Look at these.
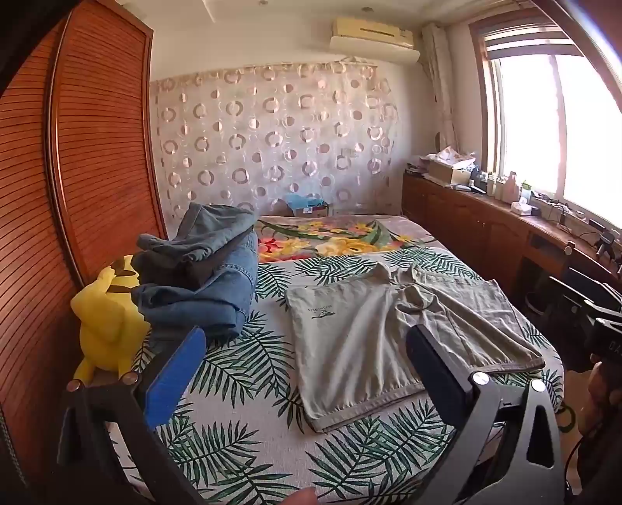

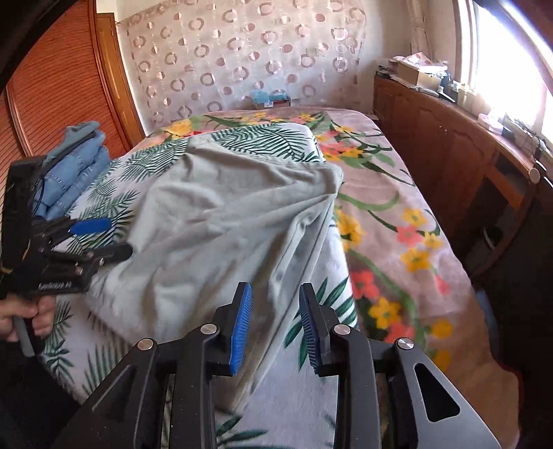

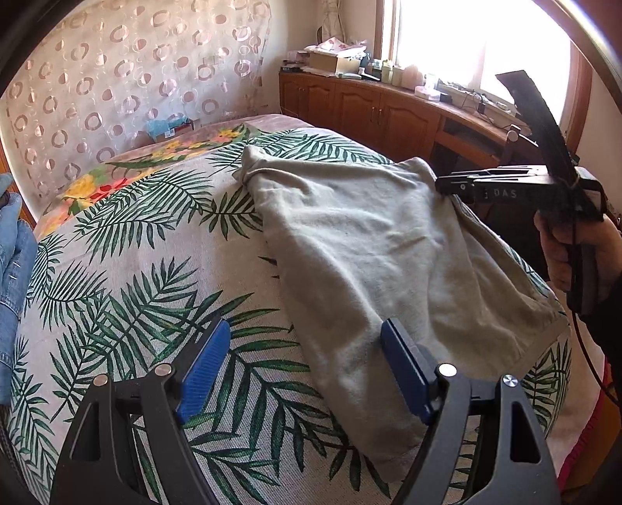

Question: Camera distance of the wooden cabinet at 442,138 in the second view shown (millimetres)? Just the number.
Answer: 830

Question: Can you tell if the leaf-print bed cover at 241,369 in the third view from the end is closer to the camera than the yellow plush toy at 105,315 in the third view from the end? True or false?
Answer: true

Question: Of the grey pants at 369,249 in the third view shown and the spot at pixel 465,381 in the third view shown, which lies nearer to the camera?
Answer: spot at pixel 465,381 in the third view shown

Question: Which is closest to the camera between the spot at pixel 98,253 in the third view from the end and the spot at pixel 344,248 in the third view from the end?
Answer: spot at pixel 98,253 in the third view from the end

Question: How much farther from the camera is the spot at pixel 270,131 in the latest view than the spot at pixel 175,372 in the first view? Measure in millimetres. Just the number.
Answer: 920

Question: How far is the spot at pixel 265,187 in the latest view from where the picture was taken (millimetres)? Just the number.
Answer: 180

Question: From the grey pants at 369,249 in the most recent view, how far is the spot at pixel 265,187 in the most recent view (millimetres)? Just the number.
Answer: 93

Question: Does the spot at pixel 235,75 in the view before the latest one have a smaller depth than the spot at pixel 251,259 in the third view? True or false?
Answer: false

